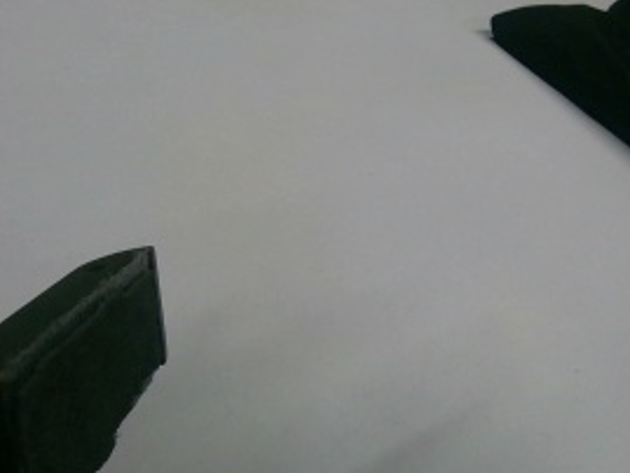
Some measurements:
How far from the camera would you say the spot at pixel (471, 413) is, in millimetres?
Approximately 169 mm.
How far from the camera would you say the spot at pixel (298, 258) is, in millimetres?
Approximately 203 mm.
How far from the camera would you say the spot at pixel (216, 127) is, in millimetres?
Approximately 249 mm.
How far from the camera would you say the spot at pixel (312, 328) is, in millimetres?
Approximately 181 mm.
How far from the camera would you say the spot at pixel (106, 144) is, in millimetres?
Approximately 226 mm.
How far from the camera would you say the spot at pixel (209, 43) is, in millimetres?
Approximately 302 mm.
